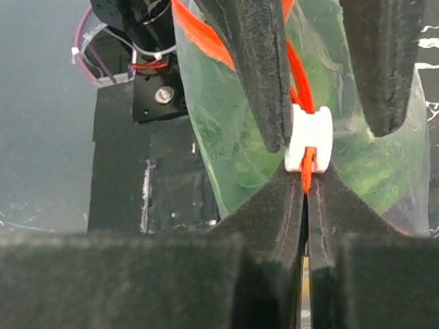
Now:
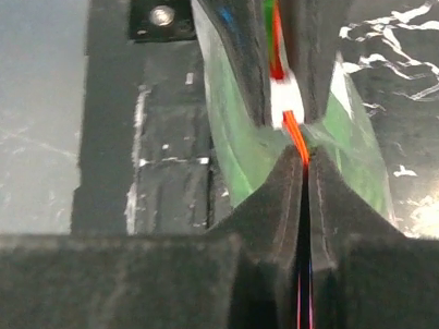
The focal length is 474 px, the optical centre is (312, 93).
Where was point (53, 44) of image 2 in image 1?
[63, 136]
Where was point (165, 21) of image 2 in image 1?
[167, 98]
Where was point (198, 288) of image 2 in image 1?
on the gripper
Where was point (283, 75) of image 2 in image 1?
moved
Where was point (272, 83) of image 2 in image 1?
moved
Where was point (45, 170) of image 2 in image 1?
hidden
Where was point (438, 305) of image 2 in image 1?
on the gripper
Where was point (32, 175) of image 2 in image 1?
hidden
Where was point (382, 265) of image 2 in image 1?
on the gripper
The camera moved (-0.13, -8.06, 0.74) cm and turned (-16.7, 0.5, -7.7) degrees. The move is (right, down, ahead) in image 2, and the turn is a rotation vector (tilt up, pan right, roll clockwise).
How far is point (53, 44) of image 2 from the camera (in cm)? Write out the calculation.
Match in image 1: (63, 136)
Lens distortion: small
With the camera's turn undone = (63, 136) rotated by (16.7, -0.5, 7.7) degrees = (57, -39)
Shift in y = -39 - 44 = -83 px
Pixels from centre = -39 - 93 = -132 px
Depth = (focal length * move down - pixels from centre * move ahead) / shift = (474 * (-8.06) - (-132) * 0.74) / (-83) = (-3820.44 - (-97.68)) / (-83) = -3722.76 / (-83) = 44.9 cm
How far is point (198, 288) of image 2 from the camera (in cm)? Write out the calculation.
Match in image 1: it moves with the camera, so can't triangulate
Depth by eye ≈ 3.2 cm
